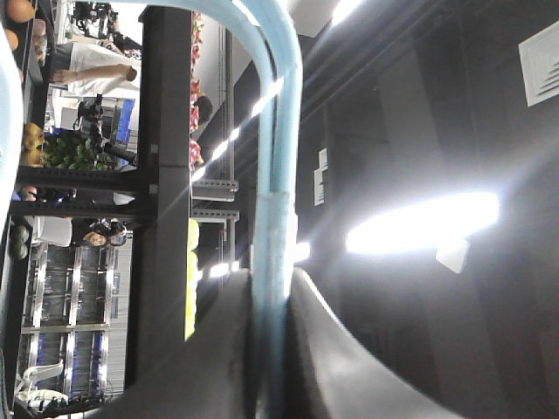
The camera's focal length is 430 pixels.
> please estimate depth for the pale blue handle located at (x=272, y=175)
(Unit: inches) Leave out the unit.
3.9
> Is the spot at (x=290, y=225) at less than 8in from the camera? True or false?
true
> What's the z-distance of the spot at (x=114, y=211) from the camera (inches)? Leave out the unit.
62.1
